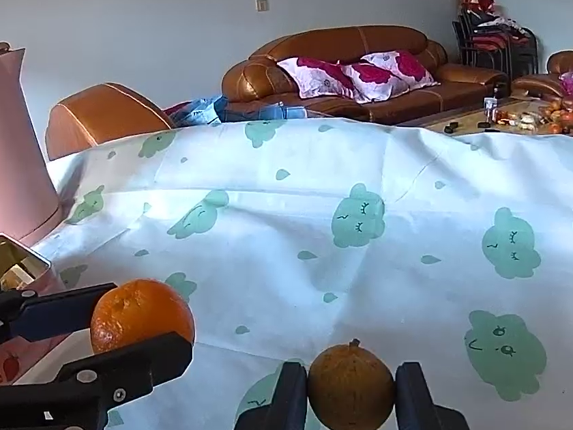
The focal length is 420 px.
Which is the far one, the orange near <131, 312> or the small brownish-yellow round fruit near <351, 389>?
the orange
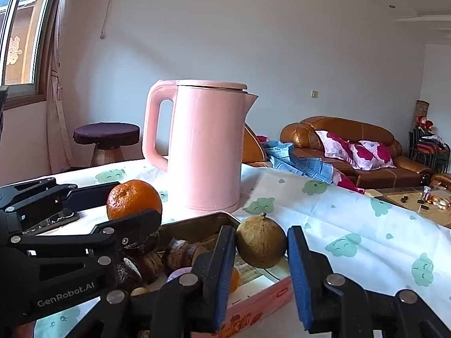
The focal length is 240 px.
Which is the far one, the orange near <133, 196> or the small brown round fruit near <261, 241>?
the orange
